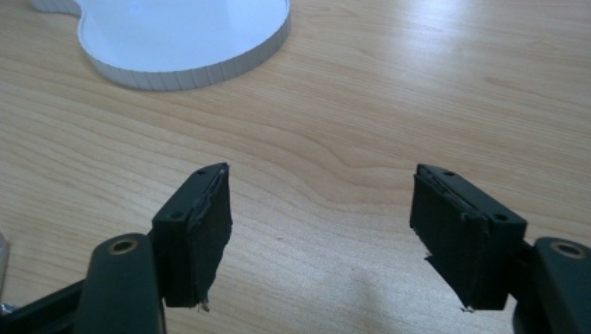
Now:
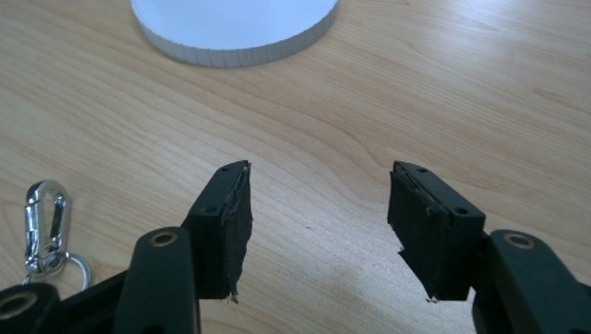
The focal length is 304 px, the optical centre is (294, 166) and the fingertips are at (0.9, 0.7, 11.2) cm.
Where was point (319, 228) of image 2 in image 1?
[291, 238]
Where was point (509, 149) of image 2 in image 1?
[472, 135]
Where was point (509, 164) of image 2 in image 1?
[474, 149]
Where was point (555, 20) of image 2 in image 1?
[492, 18]
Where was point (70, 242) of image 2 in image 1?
[6, 293]
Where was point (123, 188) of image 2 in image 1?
[71, 223]
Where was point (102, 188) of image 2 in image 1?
[46, 227]
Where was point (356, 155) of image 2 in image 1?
[321, 158]
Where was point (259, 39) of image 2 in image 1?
[212, 58]
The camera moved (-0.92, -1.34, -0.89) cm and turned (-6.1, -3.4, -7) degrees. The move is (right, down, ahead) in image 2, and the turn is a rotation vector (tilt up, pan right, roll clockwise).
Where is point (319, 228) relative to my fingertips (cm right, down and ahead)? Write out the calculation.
Match in image 1: (291, 238)
Lens distortion: small
Without the rotation = (291, 238) rotated by (6.1, 3.4, 7) degrees = (302, 205)
Disparity in y = 205 - 228 = -23 px
Pixels from centre = 205 - 166 = 39 px
Depth = (focal length * move down - pixels from centre * move ahead) / disparity = (304 * (-1.34) - 39 * (-0.89)) / (-23) = (-407.36 - (-34.71)) / (-23) = -372.65 / (-23) = 16.2 cm
Right of the camera = (x - centre x) * depth / focal length = (319 - 294) * 16.2 / 304 = 1.3 cm
Down from the camera = (y - centre y) * depth / focal length = (228 - 166) * 16.2 / 304 = 3.3 cm
From the fingertips = (right, down, depth) - fingertips = (1.3, 3.3, 16.2) - (0.9, 0.7, 11.2) = (0.4, 2.6, 5.0) cm
Between the fingers? no
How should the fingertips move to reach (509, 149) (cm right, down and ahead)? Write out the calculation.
Match in image 1: (472, 135)
Lens distortion: small
Without the rotation = (472, 135) rotated by (6.1, 3.4, 7) degrees = (504, 124)
Disparity in y = 124 - 149 = -25 px
Pixels from centre = 124 - 166 = -42 px
Depth = (focal length * move down - pixels from centre * move ahead) / disparity = (304 * (-1.34) - (-42) * (-0.89)) / (-25) = (-407.36 - 37.38) / (-25) = -444.74 / (-25) = 17.8 cm
Right of the camera = (x - centre x) * depth / focal length = (509 - 294) * 17.8 / 304 = 12.6 cm
Down from the camera = (y - centre y) * depth / focal length = (149 - 166) * 17.8 / 304 = -1.0 cm
From the fingertips = (right, down, depth) - fingertips = (12.6, -1.0, 17.8) - (0.9, 0.7, 11.2) = (11.7, -1.7, 6.6) cm
Between the fingers? no
